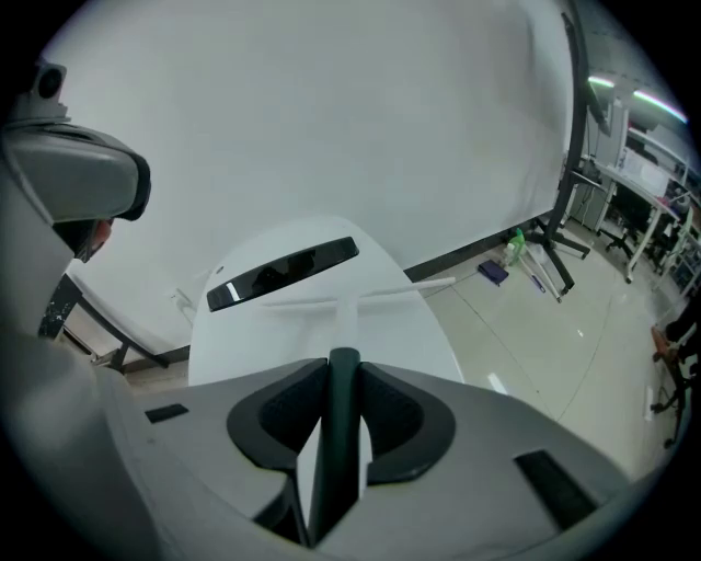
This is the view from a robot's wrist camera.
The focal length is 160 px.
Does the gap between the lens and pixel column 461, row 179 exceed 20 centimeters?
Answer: Yes.
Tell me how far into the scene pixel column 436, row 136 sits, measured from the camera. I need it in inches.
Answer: Roughly 15.8 inches.
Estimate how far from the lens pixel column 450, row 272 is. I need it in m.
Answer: Roughly 0.859 meters.
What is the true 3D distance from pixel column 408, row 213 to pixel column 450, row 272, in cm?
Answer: Roughly 50.5 centimeters.
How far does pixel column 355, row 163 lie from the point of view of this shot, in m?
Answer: Roughly 0.414 meters.
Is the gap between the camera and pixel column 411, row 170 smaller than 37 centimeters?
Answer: No.
